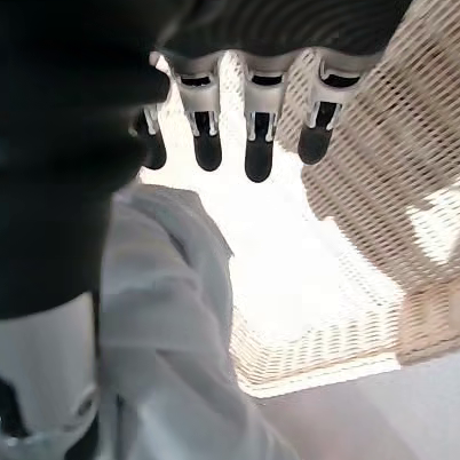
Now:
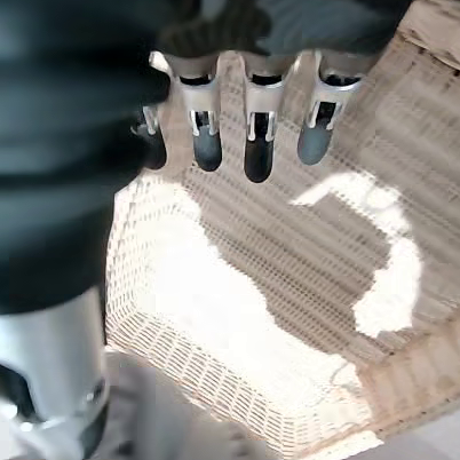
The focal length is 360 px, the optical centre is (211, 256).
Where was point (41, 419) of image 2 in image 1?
on the gripper
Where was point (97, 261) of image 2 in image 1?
on the gripper
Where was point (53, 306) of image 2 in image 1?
on the gripper
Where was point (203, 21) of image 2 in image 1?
on the gripper
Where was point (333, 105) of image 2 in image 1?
on the gripper
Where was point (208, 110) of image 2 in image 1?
on the gripper
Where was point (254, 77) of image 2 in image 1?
on the gripper
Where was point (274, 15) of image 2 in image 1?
on the gripper
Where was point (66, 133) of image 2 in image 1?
on the gripper
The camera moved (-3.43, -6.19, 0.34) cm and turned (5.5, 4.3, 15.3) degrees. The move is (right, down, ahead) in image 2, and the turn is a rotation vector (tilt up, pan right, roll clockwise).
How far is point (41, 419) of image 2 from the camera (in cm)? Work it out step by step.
Same point in image 1: it moves with the camera, so can't triangulate
Depth by eye ≈ 7.6 cm
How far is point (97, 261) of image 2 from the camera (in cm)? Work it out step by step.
Same point in image 1: it moves with the camera, so can't triangulate
Depth by eye ≈ 6.9 cm
